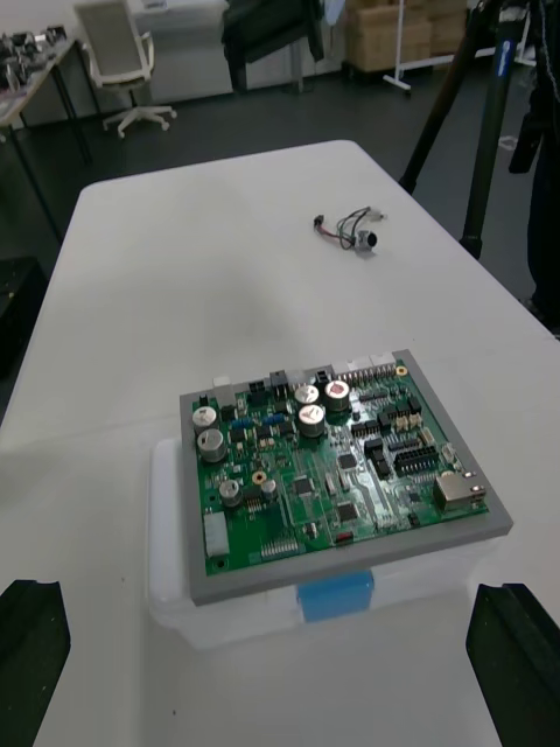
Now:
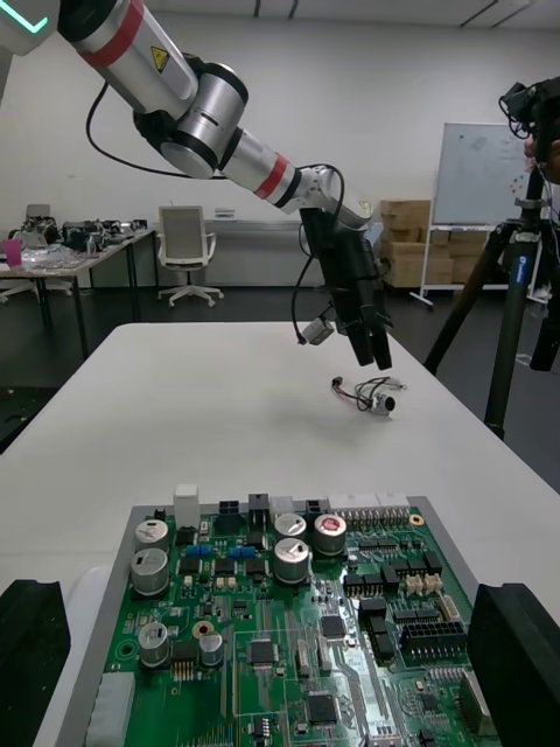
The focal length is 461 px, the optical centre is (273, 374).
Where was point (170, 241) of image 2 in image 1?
[100, 52]
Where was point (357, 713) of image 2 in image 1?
[369, 510]
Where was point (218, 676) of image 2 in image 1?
[277, 504]
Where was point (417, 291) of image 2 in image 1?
[391, 73]
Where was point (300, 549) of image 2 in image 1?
[317, 412]
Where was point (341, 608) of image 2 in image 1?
[351, 447]
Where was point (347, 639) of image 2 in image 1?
[358, 467]
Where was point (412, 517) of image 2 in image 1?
[398, 369]
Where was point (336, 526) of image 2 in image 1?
[341, 390]
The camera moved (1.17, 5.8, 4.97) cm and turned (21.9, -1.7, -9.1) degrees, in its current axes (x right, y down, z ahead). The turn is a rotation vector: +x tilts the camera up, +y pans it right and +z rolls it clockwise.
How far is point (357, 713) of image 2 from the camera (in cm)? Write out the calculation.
In image 1: (369, 510)
Lens distortion: too large to triangulate
Depth by eye ≈ 17.5 cm
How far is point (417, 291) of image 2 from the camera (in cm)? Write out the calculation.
In image 1: (391, 73)
Lens distortion: small
Without the rotation = (391, 73) rotated by (-21.9, 1.7, 9.1) degrees = (415, 300)
Parallax in y = 300 − 291 = 9 px, too small to triangulate
Depth by eye ≈ 528.2 cm
